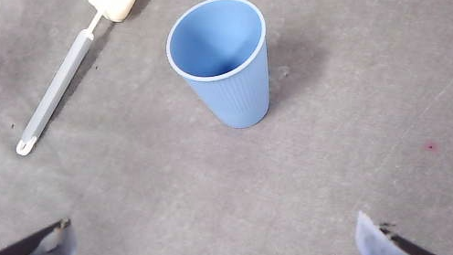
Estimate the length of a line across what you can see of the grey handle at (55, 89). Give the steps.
True span ≈ 16.6 cm
Edges: (19, 154), (89, 31)
Span in the image = √((89 − 19)² + (154 − 31)²) = 142 px
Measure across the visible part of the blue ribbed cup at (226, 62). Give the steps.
True span ≈ 7.5 cm
Edges: (172, 66), (267, 60)
Span in the image = √((267 − 172)² + (66 − 60)²) = 95 px
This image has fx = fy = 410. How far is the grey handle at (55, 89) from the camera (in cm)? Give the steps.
Depth = focal length × true span ÷ span in the image = 410 × 16.6 ÷ 142 = 47.9 cm
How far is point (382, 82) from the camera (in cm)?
39.3
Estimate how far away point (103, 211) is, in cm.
41.3
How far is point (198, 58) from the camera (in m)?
0.366
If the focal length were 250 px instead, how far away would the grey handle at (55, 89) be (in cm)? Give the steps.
Depth = focal length × true span ÷ span in the image = 250 × 16.6 ÷ 142 = 29.2 cm
